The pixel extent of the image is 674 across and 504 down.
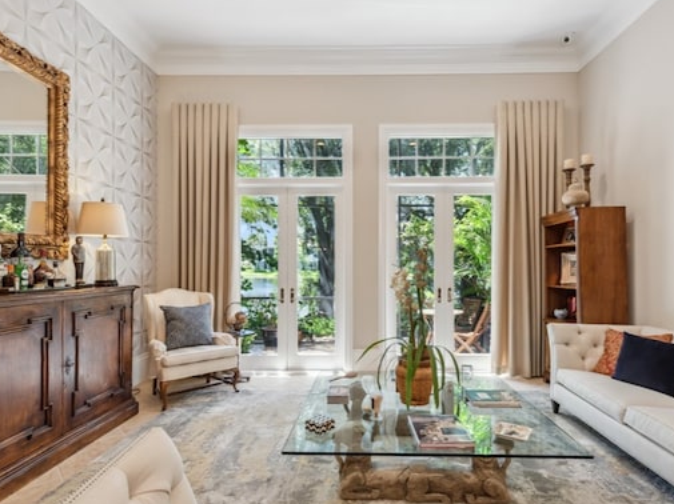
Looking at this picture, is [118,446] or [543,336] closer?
[118,446]

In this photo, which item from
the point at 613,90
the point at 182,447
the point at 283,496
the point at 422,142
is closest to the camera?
the point at 283,496

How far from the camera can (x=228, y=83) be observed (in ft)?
16.6

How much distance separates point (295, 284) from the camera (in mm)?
5071

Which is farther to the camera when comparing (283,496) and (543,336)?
(543,336)

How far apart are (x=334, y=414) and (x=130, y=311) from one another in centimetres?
220

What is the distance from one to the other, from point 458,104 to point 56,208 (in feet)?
13.1

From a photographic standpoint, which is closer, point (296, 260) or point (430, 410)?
point (430, 410)

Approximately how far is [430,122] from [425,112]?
0.12 metres

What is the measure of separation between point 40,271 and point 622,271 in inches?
180

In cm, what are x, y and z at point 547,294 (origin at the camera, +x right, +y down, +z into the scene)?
(224, 45, 454)

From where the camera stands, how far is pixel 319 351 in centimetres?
504

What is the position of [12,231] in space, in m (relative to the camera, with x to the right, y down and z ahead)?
(-2.16, -0.13, 3.09)

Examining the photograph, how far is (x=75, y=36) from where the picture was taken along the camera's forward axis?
12.3 ft

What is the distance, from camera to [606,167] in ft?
14.0

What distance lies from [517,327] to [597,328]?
125 cm

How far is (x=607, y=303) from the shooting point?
376cm

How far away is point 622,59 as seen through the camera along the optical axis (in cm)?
401

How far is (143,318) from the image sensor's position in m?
4.66

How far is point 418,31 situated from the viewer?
4463 millimetres

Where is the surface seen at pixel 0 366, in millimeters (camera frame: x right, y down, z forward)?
(-1815, 623, 2487)

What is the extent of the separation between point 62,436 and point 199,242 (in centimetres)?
240

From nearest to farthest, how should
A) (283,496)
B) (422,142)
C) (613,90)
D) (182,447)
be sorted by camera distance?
(283,496), (182,447), (613,90), (422,142)
